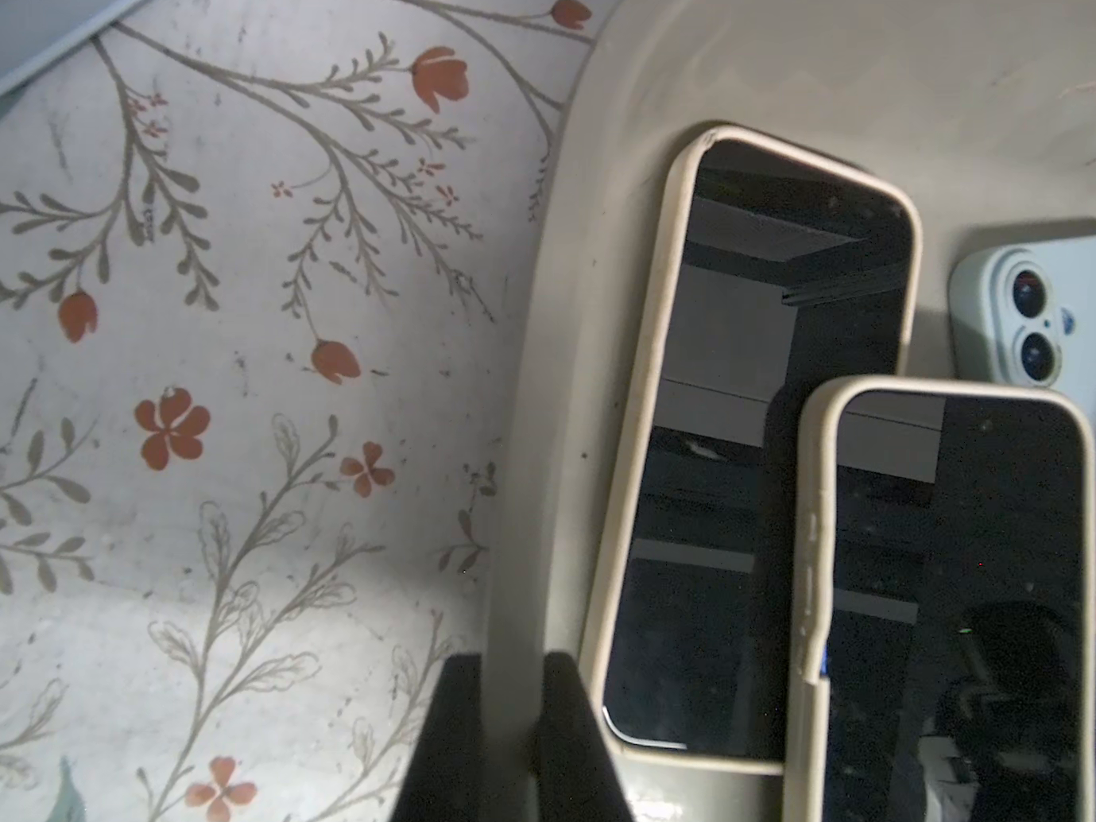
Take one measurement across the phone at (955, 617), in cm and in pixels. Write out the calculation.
Physical span ≈ 7.7 cm
Edges: (793, 615), (1095, 619)
Span in pixels = sqrt((1095 - 793)^2 + (619 - 615)^2) = 302 px
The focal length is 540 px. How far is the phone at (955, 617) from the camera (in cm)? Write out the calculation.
Depth = focal length * physical span / span in pixels = 540 * 7.7 / 302 = 13.8 cm
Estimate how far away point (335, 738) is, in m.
0.128
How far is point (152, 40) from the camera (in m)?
0.126
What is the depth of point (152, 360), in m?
0.124
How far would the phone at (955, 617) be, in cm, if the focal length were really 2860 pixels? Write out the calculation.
Depth = focal length * physical span / span in pixels = 2860 * 7.7 / 302 = 72.9 cm
